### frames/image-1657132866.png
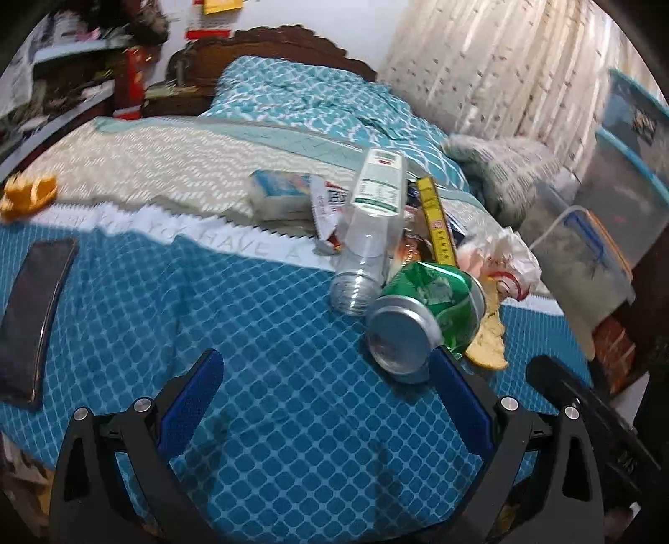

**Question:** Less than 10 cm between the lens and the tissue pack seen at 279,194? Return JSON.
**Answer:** {"answer": false}

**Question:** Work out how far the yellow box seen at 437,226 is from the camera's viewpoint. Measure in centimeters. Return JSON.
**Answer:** {"answer_cm": 25.3}

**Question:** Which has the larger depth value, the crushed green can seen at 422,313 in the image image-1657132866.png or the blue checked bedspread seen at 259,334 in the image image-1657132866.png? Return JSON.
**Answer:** {"answer": "blue checked bedspread"}

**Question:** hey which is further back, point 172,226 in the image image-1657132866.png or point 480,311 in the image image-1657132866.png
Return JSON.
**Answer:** {"answer": "point 172,226 in the image image-1657132866.png"}

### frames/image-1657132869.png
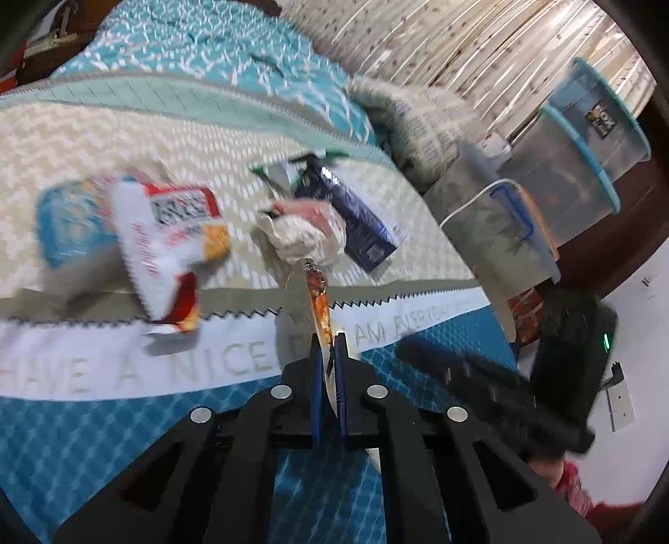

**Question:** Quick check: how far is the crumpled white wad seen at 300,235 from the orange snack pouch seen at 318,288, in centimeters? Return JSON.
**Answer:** {"answer_cm": 5.8}

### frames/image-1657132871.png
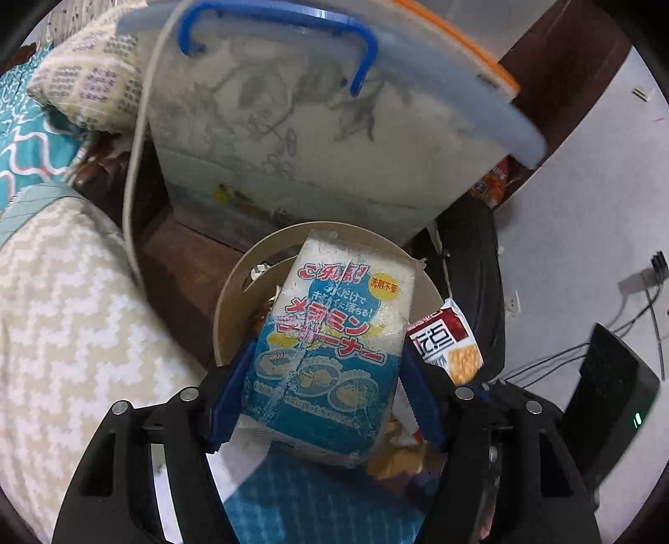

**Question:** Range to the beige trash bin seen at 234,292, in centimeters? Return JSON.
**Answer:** {"answer_cm": 19.6}

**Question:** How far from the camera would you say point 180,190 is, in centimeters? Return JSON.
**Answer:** {"answer_cm": 33.1}

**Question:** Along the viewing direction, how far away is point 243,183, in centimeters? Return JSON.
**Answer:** {"answer_cm": 28.0}

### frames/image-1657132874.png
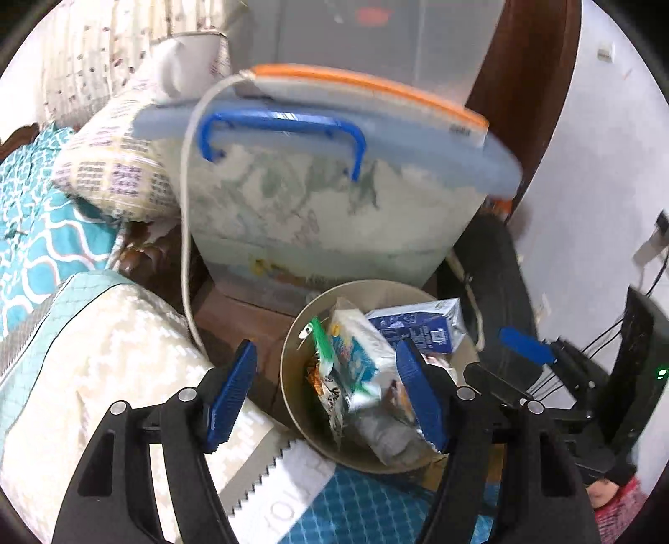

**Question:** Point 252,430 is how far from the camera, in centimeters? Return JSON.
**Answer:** {"answer_cm": 18.0}

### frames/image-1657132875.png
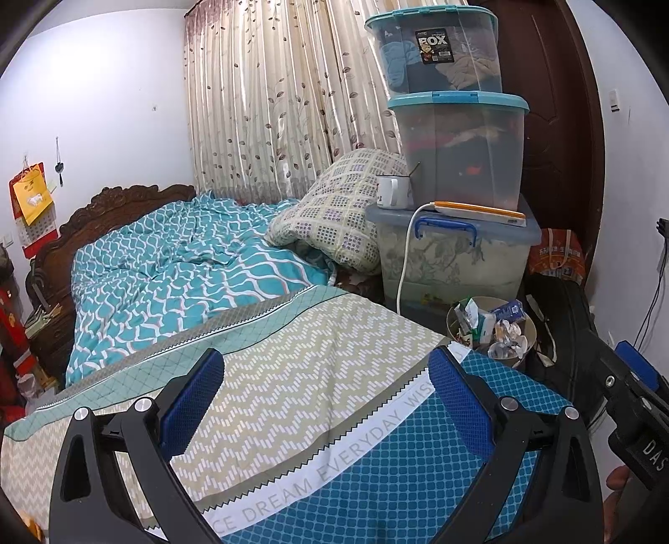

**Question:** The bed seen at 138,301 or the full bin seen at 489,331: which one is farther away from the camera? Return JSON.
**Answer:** {"answer": "bed"}

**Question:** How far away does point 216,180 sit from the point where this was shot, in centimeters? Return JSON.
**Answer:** {"answer_cm": 202.4}

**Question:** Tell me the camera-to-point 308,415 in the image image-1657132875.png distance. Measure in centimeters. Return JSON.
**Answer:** {"answer_cm": 34.5}

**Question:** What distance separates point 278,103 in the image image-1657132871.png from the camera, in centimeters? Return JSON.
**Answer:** {"answer_cm": 18.2}

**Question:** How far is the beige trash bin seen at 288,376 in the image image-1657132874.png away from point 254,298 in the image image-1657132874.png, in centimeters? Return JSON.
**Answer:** {"answer_cm": 27.7}

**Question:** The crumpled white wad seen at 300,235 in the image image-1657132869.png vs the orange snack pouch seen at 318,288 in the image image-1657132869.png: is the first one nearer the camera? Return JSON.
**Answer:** {"answer": false}

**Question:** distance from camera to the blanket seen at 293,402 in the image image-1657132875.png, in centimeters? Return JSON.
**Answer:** {"answer_cm": 37.2}

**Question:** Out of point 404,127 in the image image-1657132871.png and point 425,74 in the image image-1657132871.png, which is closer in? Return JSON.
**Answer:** {"answer": "point 425,74 in the image image-1657132871.png"}

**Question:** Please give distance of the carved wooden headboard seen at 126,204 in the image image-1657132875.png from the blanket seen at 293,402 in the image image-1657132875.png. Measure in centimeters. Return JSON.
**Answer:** {"answer_cm": 219.4}

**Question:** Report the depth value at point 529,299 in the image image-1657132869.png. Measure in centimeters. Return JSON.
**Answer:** {"answer_cm": 108.9}

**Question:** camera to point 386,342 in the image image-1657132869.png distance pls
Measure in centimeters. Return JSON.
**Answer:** {"answer_cm": 22.2}

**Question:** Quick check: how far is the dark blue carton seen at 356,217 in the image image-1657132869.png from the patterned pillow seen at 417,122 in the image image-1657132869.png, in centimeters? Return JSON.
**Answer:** {"answer_cm": 57.0}

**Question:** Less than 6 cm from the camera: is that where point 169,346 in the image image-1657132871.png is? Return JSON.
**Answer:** {"answer": false}

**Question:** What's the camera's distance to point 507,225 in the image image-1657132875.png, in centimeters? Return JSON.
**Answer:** {"answer_cm": 46.6}

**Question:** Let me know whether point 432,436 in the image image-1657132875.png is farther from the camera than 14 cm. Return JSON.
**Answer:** {"answer": true}

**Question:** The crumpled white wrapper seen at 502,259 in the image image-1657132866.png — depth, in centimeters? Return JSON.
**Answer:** {"answer_cm": 22.8}

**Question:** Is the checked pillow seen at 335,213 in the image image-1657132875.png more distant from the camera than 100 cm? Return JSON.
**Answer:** {"answer": false}

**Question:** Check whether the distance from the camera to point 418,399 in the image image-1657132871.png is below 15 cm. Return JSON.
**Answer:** {"answer": true}

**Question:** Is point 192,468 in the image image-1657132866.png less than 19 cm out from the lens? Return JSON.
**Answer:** {"answer": true}

